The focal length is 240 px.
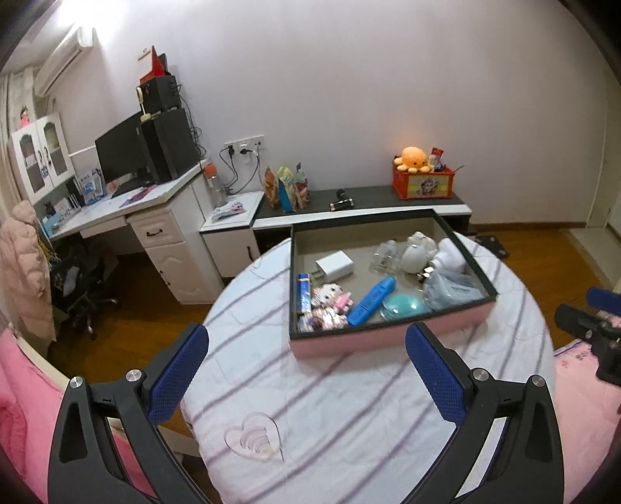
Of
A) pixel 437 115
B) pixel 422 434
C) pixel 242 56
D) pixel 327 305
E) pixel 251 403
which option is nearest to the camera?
pixel 422 434

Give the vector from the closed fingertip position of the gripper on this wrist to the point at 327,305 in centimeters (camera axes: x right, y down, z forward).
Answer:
(3.1, 3.3, 18.9)

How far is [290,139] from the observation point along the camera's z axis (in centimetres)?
125.8

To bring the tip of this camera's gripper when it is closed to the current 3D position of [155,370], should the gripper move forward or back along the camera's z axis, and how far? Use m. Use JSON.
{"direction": "back", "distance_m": 0.065}

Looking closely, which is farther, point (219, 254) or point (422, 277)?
point (219, 254)

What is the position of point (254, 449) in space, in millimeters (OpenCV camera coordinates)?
(-56, 214, 195)

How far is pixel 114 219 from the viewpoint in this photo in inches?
38.27

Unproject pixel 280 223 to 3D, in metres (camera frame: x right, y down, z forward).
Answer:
(-0.124, -0.158, 1.190)

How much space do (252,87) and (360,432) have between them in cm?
145.8

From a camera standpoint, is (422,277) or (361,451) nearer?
(361,451)

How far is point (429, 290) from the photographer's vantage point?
0.976 ft

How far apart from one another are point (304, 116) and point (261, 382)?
1301 mm

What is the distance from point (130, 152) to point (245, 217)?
0.908 metres

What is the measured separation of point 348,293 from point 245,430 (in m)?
0.231

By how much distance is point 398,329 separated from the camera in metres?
0.257

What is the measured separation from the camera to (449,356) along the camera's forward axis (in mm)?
73

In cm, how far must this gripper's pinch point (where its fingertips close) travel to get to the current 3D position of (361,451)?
18.6

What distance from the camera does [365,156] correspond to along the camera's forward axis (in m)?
1.297

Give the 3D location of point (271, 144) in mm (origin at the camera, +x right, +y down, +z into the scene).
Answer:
(-191, -648, 1277)

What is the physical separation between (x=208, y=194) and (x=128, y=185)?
62.1 centimetres

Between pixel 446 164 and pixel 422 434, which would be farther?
pixel 446 164

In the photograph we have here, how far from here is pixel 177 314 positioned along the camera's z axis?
4.354 ft

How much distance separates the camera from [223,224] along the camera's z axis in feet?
3.965

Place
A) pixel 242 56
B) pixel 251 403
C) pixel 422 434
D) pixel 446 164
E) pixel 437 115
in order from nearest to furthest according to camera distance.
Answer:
pixel 422 434, pixel 251 403, pixel 242 56, pixel 437 115, pixel 446 164

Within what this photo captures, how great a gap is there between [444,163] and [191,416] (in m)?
1.670

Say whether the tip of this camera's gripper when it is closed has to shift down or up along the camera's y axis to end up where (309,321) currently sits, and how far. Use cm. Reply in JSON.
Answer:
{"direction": "down", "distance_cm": 5.0}

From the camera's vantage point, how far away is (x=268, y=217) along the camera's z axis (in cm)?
125.8
